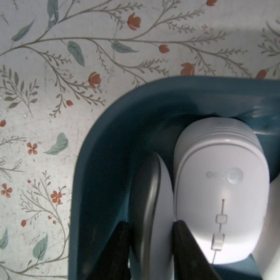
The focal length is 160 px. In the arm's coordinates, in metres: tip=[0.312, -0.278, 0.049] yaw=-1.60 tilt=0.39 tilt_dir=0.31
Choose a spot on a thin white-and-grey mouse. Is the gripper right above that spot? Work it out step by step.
Thin white-and-grey mouse: at (153, 194)
Where the gripper would land: (149, 228)
Offset right in the picture ≈ 0.004 m
Offset up in the picture ≈ 0.025 m
Picture right, in the arm's axes = (cos(yaw), sin(yaw)) = (cos(-1.60), sin(-1.60)) = (-0.029, -1.000)
Picture up, in the arm's axes = (-sin(yaw), cos(yaw)) = (1.000, -0.029)
Move = offset right · picture right + offset up · picture up = 0.004 · (-0.029, -1.000) + 0.025 · (1.000, -0.029) = (0.025, -0.005) m
New position = tip + move = (0.312, -0.278) + (0.025, -0.005) = (0.337, -0.283) m
Length of the move = √(0.025² + (-0.005)²) = 0.025 m
Lined up (within 0.02 m)? 0.025 ≥ 0.02, so no
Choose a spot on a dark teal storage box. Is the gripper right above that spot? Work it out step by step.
Dark teal storage box: at (94, 150)
Where the gripper would land: (149, 228)
Offset right in the picture ≈ -0.021 m
Offset up in the picture ≈ 0.048 m
Picture right, in the arm's axes = (cos(yaw), sin(yaw)) = (cos(-1.60), sin(-1.60)) = (-0.029, -1.000)
Picture up, in the arm's axes = (-sin(yaw), cos(yaw)) = (1.000, -0.029)
Move = offset right · picture right + offset up · picture up = -0.021 · (-0.029, -1.000) + 0.048 · (1.000, -0.029) = (0.049, 0.020) m
New position = tip + move = (0.312, -0.278) + (0.049, 0.020) = (0.361, -0.258) m
Length of the move = √(0.049² + 0.020²) = 0.053 m
Lined up (within 0.02 m)? 0.053 ≥ 0.02, so no
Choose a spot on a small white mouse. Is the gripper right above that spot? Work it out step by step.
Small white mouse: at (220, 189)
Where the gripper would land: (149, 228)
Offset right in the picture ≈ 0.042 m
Offset up in the picture ≈ 0.023 m
Picture right, in the arm's axes = (cos(yaw), sin(yaw)) = (cos(-1.60), sin(-1.60)) = (-0.029, -1.000)
Picture up, in the arm's axes = (-sin(yaw), cos(yaw)) = (1.000, -0.029)
Move = offset right · picture right + offset up · picture up = 0.042 · (-0.029, -1.000) + 0.023 · (1.000, -0.029) = (0.022, -0.043) m
New position = tip + move = (0.312, -0.278) + (0.022, -0.043) = (0.334, -0.321) m
Length of the move = √(0.022² + (-0.043)²) = 0.048 m
Lined up (within 0.02 m)? 0.048 ≥ 0.02, so no
